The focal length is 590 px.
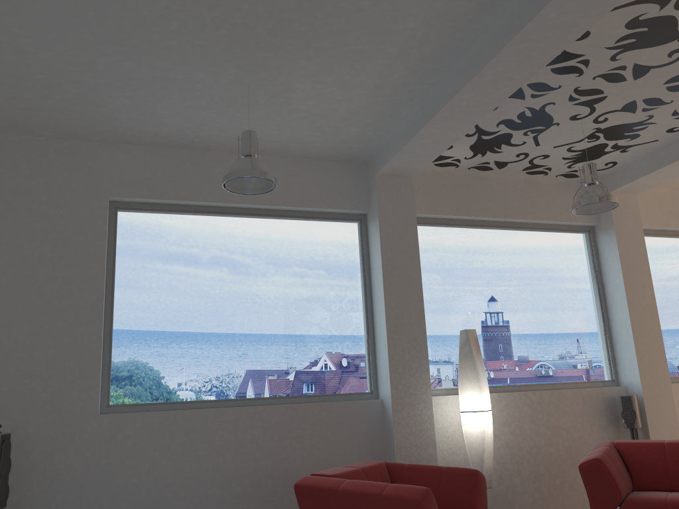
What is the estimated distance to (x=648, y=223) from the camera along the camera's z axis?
6.91 meters

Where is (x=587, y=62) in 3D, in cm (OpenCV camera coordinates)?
(180, -140, 427)

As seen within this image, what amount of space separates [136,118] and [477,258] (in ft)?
11.8

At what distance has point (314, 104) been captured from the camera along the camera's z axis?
4666 millimetres

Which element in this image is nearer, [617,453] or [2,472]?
[2,472]

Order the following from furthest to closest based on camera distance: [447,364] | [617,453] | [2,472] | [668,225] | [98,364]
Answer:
[668,225]
[447,364]
[617,453]
[98,364]
[2,472]

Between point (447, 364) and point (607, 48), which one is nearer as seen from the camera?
point (607, 48)

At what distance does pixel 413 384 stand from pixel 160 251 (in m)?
2.54

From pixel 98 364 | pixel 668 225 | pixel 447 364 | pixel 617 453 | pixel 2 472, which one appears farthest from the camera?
pixel 668 225

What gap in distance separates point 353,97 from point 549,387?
362 cm

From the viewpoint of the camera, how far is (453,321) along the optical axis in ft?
19.5

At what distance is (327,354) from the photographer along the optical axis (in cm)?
543

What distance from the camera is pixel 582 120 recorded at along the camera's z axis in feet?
17.0

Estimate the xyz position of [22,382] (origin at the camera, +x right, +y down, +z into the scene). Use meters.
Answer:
(-2.42, 0.98, 4.49)

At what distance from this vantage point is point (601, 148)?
5.82m

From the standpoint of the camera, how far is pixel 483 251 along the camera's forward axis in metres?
6.25

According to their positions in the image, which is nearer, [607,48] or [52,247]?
[607,48]

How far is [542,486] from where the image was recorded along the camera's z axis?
5651 millimetres

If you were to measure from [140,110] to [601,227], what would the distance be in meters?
5.03

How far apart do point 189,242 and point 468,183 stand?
116 inches

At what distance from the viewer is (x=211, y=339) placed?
5.14 m

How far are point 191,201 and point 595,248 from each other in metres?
4.49

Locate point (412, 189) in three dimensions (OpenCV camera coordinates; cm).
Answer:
(71, -64, 577)
